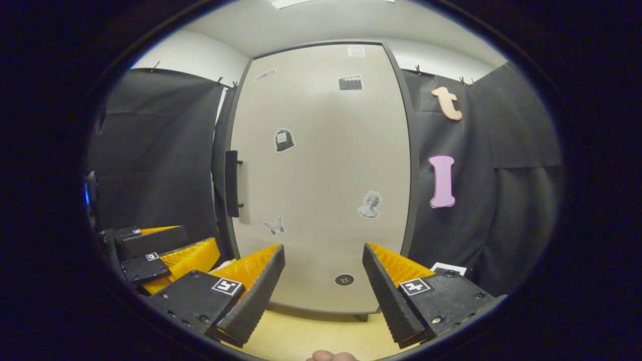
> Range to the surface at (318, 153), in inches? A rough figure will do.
Approximately 11 in.
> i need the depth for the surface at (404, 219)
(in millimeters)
Depth: 241 mm.
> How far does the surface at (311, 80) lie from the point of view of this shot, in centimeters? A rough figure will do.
It's about 27 cm away.
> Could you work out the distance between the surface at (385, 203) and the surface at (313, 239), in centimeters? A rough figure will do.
Somewhere around 15 cm.
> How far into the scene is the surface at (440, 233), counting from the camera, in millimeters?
Depth: 713 mm.
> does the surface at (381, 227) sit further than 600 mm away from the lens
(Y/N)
N
